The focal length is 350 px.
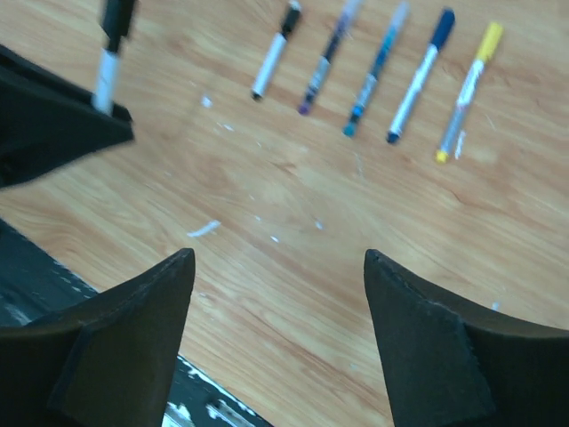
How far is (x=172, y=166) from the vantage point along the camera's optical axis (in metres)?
0.358

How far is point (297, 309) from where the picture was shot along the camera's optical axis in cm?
30.7

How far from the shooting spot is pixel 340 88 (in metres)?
0.339

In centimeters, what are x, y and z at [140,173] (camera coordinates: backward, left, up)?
(-36.4, 15.0, 3.9)

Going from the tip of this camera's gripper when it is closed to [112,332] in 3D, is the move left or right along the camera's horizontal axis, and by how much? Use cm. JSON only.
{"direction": "left", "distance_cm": 3.0}

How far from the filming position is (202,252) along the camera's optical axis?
13.14 inches

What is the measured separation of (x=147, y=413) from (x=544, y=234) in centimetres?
31.6

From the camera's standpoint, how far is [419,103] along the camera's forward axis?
1.053 feet

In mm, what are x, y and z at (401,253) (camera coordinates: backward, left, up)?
(-299, -103, -37)

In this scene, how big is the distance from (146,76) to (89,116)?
0.679 feet

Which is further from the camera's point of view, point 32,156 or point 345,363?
point 345,363

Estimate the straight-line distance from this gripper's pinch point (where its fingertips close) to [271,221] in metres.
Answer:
0.178

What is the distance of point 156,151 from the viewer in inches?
14.38

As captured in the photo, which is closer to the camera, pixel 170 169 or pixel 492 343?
pixel 492 343

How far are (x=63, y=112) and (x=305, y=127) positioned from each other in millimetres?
207

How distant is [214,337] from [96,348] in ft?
0.872

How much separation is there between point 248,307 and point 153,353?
224mm

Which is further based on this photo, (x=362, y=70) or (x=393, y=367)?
(x=362, y=70)

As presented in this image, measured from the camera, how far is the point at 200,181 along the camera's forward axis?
1.143ft

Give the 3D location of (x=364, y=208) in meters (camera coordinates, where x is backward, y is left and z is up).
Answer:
(-0.312, -0.074, 0.002)

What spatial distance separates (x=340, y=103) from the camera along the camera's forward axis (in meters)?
0.336

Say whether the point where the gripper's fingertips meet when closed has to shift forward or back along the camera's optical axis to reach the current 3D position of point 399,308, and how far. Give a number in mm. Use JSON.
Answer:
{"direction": "back", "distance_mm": 48}

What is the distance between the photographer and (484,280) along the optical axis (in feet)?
0.926

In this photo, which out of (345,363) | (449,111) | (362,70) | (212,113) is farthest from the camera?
(212,113)

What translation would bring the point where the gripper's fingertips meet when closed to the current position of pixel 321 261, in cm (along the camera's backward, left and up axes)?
(-16.2, -4.2, -2.6)

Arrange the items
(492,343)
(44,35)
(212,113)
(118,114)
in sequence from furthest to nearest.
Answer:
1. (44,35)
2. (212,113)
3. (118,114)
4. (492,343)

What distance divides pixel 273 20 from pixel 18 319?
16.30 inches
